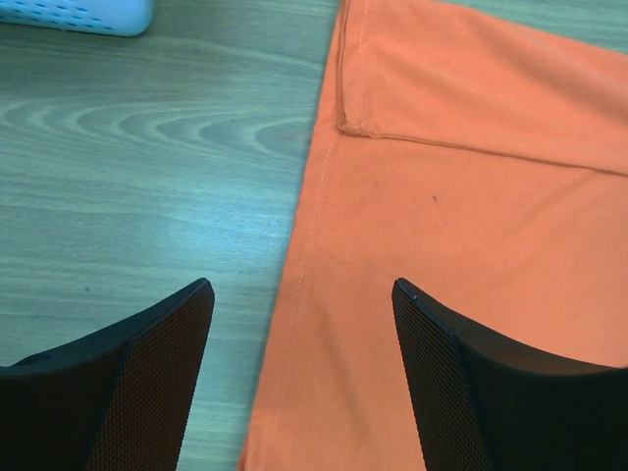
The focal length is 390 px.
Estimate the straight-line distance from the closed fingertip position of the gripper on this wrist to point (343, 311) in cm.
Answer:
10.6

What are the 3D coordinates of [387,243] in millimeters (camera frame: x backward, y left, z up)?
(-253, -46, -2)

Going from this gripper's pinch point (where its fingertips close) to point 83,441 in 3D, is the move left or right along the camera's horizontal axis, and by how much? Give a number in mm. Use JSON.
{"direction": "left", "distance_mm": 36}

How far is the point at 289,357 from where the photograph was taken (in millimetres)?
245

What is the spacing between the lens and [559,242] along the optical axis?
0.857ft

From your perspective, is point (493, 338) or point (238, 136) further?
point (238, 136)

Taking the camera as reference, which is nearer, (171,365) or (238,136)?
(171,365)

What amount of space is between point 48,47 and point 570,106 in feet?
1.148

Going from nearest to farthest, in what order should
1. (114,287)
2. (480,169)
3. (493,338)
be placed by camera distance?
(493,338) → (114,287) → (480,169)

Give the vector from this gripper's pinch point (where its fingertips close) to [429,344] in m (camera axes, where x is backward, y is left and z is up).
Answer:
(0.046, -0.036, -0.012)

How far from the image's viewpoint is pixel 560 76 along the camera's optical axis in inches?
10.44

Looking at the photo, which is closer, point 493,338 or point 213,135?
point 493,338

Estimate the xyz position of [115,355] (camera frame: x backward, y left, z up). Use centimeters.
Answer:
(-7.9, 4.2, -2.4)

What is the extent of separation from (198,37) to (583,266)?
0.991ft

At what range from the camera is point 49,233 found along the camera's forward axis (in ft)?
0.781

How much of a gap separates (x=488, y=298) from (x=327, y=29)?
0.691 ft

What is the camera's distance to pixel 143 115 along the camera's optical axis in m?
0.245

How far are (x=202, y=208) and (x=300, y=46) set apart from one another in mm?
126

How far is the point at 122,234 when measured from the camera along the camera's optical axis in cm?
24.1

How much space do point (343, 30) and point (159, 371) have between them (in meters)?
0.241

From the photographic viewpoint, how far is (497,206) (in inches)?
10.20

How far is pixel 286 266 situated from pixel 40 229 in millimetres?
155

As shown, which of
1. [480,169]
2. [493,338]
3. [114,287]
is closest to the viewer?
[493,338]

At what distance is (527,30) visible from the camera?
266 mm

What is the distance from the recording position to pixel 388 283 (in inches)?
9.90

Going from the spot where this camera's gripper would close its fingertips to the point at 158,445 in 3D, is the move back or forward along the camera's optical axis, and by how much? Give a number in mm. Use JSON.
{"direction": "back", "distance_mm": 50}

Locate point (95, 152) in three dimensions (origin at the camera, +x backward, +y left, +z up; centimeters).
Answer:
(-24.2, 14.1, 5.6)
